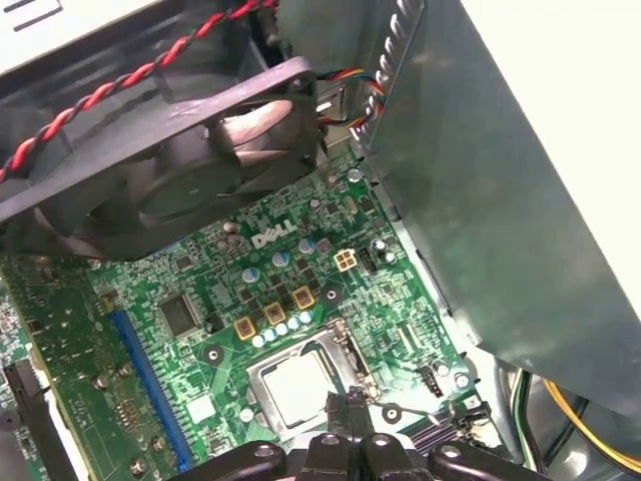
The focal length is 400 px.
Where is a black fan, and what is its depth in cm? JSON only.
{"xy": [150, 172], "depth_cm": 11.7}
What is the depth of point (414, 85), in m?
0.139
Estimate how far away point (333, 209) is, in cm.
23.1
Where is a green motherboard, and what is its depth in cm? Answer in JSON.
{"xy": [292, 301], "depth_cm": 22.8}
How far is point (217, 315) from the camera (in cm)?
22.7
